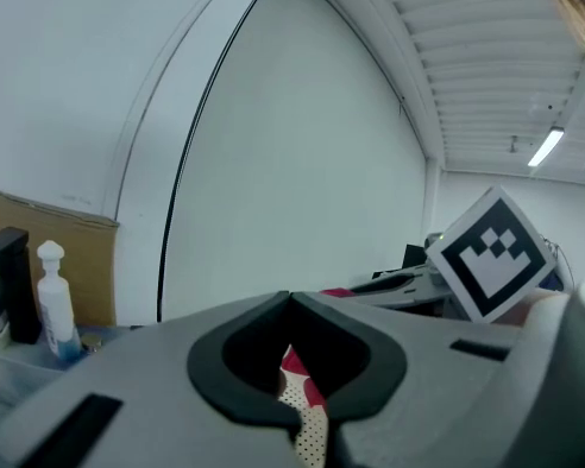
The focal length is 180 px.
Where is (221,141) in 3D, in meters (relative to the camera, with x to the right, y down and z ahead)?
(-0.240, -0.305, 0.524)

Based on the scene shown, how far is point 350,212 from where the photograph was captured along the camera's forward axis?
1.16m

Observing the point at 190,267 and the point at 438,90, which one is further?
the point at 438,90

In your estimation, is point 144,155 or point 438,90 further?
point 438,90

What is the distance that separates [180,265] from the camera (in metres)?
0.53

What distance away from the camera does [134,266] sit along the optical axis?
28.6 cm

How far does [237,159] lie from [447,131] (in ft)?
12.73

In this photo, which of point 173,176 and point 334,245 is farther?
point 334,245

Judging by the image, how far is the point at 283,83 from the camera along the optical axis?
612 mm

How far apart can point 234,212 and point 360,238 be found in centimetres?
103.8

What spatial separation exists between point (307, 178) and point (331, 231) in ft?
1.22

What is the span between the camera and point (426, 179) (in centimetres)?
299.7

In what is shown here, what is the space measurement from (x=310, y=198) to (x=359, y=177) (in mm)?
527

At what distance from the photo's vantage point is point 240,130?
21.86 inches

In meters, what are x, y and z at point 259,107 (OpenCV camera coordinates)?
(-0.127, -0.484, 0.576)

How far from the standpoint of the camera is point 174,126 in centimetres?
27.1

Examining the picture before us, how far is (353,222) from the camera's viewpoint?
1.22m
